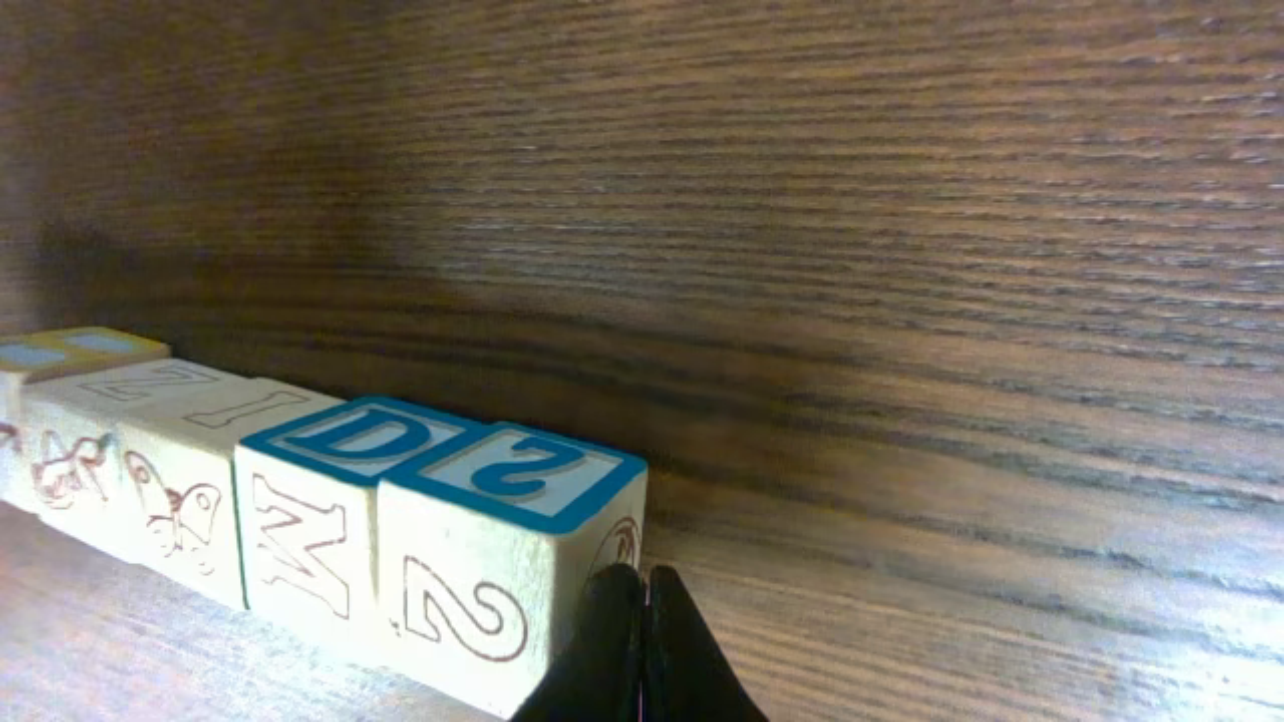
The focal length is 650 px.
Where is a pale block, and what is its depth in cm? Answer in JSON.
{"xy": [181, 434], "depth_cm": 11.1}
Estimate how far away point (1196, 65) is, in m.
0.07
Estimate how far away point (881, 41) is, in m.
0.09
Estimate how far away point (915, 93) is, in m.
0.09
